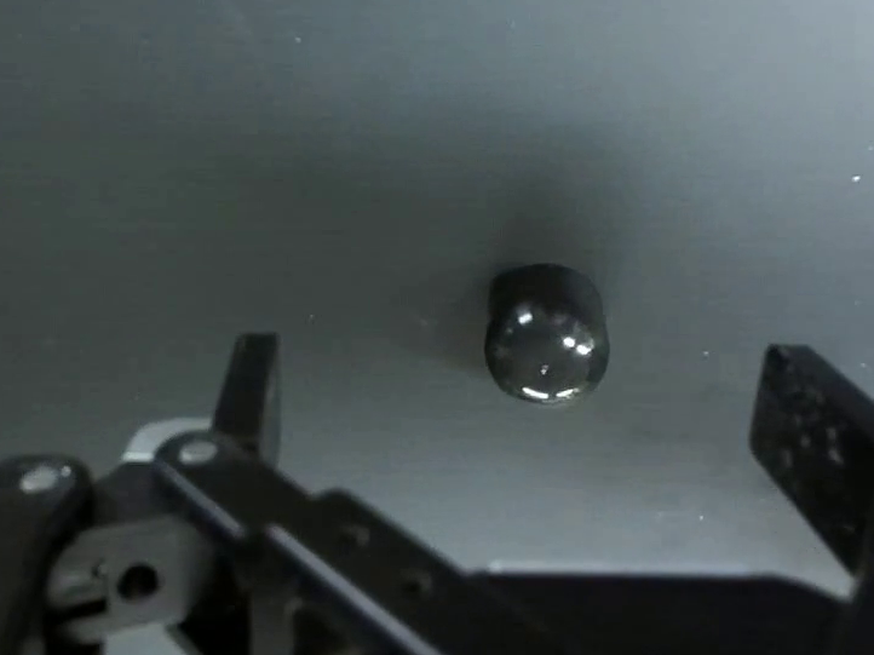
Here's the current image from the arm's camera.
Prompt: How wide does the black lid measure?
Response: 1.9 inches

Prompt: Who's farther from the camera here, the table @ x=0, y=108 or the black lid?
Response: The table

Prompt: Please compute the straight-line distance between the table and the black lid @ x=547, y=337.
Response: 10.9 inches

